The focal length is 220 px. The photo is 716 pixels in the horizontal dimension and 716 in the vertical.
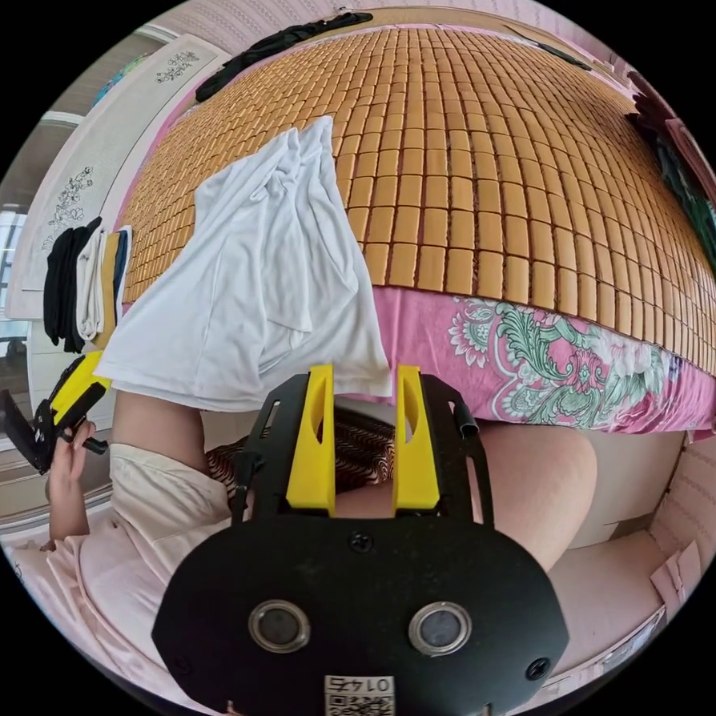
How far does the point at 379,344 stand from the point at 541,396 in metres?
0.144

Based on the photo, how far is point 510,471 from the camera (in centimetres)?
14.3

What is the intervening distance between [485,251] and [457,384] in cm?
10.7

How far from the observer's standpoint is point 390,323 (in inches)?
6.82

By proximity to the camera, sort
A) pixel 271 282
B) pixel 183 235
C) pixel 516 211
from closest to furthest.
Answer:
pixel 516 211 < pixel 271 282 < pixel 183 235

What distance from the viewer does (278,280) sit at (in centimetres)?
19.6

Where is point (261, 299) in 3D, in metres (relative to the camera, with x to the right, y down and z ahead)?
(-0.092, -0.056, 0.198)

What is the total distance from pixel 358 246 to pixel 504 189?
0.142 m

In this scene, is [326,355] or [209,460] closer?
[326,355]

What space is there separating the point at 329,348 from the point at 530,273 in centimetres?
17.5

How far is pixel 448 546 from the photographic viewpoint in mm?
39

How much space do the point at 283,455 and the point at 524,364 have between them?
0.570 ft

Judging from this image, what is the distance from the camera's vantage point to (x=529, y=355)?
14.2cm

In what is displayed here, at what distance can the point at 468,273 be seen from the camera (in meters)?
0.151

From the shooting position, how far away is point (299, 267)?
190 mm

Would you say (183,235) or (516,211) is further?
(183,235)

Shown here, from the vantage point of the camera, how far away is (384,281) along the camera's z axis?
172mm

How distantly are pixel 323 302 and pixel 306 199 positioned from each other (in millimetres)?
117

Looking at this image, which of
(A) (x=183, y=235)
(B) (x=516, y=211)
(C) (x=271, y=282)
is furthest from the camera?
(A) (x=183, y=235)

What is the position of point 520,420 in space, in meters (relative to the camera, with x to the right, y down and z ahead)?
(0.150, 0.057, 0.170)

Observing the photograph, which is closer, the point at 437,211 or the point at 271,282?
the point at 437,211

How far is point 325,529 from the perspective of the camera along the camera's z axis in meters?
0.044

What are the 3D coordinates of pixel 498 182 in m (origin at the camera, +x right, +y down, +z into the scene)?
(0.122, -0.155, 0.138)
